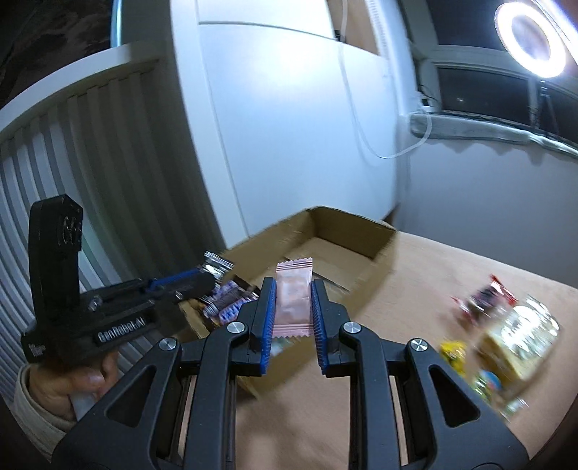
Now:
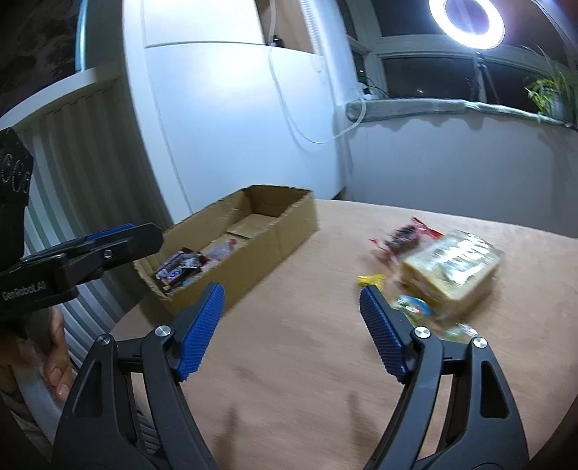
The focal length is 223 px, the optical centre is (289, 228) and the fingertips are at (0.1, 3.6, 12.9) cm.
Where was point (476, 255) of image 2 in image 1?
[544, 331]
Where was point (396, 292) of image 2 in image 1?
[476, 367]
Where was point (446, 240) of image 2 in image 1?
[521, 310]
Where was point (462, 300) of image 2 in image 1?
[527, 380]
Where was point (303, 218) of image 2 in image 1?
[386, 263]
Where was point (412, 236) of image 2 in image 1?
[493, 300]
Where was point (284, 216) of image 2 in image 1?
[374, 267]
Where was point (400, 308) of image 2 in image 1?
[477, 385]
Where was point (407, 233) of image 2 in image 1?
[489, 296]
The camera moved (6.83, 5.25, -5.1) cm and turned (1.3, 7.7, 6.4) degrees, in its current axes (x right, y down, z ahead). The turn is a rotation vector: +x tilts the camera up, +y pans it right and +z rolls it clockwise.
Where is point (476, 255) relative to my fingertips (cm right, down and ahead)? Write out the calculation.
In image 1: (544, 331)
Lens distortion: too large to triangulate
Depth by eye ≈ 17.4 cm
Right of the camera ≈ 20.0 cm
Down from the camera ≈ 2.9 cm
From the fingertips = (right, down, depth) − fingertips = (20.0, 2.9, 17.4) − (0.1, 3.6, 12.9) = (19.9, -0.7, 4.5) cm
Is that point where the fingertips would close? no
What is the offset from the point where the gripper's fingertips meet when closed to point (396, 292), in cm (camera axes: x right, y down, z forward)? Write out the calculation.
In image 1: (476, 367)
Lens distortion: too large to triangulate
Depth by eye ≈ 21.1 cm
Right of the camera ≈ 11.4 cm
Down from the camera ≈ 6.8 cm
From the fingertips = (right, down, depth) − fingertips = (11.4, 6.8, 21.1) − (0.1, 3.6, 12.9) = (11.3, 3.2, 8.2) cm
Is that point where the fingertips would close? no
